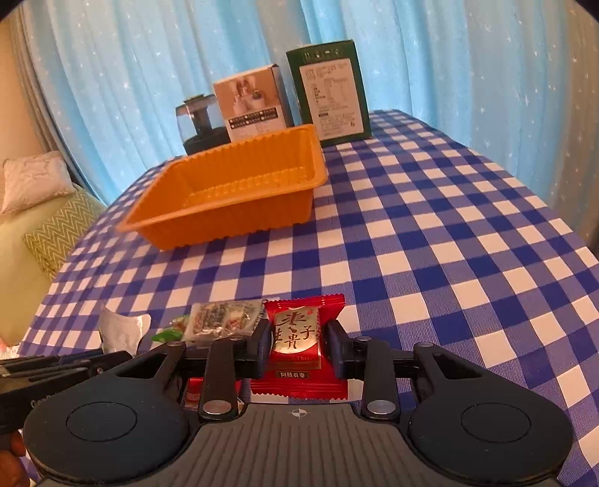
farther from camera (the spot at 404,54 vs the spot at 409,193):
the spot at 404,54
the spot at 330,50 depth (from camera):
39.6 cm
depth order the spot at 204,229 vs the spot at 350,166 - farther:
the spot at 350,166
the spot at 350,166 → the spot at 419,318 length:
29.2 cm
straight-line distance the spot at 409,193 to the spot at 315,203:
12.5 cm
